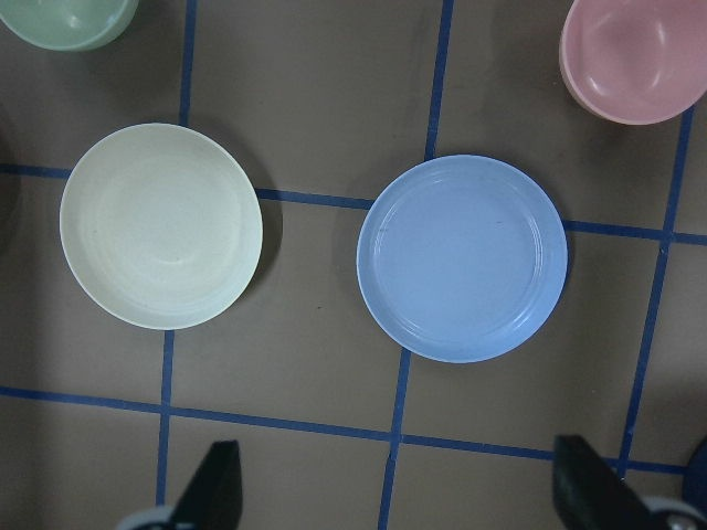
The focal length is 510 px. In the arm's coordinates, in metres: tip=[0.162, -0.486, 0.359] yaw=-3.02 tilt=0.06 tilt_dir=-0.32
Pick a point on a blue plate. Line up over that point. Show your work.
Blue plate: pixel (462, 253)
Spot straight below the gripper: (388, 298)
Offset right in the picture ≈ 0.075 m
Offset up in the picture ≈ 0.044 m
Picture right, in the arm's axes = (cos(yaw), sin(yaw)) = (cos(-3.02), sin(-3.02)) = (-0.993, -0.121)
Picture up, in the arm's axes = (-sin(yaw), cos(yaw)) = (0.121, -0.993)
Move = offset right × picture right + offset up × picture up = 0.075 × (-0.993, -0.121) + 0.044 × (0.121, -0.993) = (-0.069, -0.053) m
New position = tip + move = (0.162, -0.486) + (-0.069, -0.053) = (0.093, -0.539) m
Length of the move = √((-0.069)² + (-0.053)²) = 0.087 m
Lined up to begin with (within 0.02 m)? 0.087 ≥ 0.02, so no
